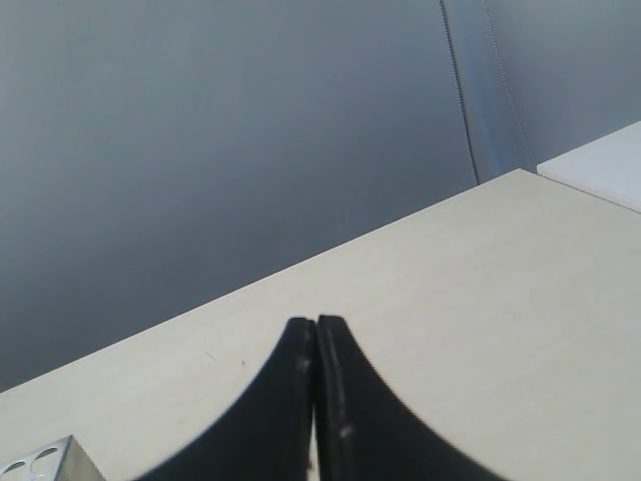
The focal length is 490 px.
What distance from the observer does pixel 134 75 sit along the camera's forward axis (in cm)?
79.2

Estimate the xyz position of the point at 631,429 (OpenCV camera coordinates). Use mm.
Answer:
(198, 134, 316)

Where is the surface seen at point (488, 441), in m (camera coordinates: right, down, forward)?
(0.117, 0.154, 0.345)

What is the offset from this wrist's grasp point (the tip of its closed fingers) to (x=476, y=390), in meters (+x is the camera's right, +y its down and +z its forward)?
(0.123, 0.102, 0.269)

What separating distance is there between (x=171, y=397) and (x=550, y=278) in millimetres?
403

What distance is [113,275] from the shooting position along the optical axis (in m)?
0.899

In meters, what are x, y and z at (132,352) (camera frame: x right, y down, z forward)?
(-0.242, 0.173, 0.646)

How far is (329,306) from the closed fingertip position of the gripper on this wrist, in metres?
0.457

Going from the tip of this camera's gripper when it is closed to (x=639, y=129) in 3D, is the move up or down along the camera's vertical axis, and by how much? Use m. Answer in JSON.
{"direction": "up", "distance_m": 0.158}

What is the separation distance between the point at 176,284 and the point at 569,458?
0.747m

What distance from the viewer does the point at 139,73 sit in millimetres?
792

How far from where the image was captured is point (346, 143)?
89.0 centimetres

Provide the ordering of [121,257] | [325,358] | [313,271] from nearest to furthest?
[325,358] < [313,271] < [121,257]

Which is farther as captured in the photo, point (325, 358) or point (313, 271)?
point (313, 271)

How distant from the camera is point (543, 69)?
0.845 m

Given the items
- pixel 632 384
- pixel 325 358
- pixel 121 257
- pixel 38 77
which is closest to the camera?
pixel 325 358

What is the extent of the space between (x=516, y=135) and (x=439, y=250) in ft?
1.453

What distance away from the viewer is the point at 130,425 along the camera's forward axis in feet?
1.668

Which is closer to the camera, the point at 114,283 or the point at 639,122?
the point at 639,122

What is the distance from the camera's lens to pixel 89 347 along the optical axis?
93.5cm

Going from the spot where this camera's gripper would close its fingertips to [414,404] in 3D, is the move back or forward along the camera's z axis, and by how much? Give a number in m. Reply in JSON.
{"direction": "forward", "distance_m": 0.278}

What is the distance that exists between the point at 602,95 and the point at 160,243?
31.41 inches

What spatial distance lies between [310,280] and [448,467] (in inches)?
22.99

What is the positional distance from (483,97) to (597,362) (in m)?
0.621

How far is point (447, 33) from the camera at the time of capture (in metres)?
0.850

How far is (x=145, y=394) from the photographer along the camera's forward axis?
0.549 metres

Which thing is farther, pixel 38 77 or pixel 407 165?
pixel 407 165
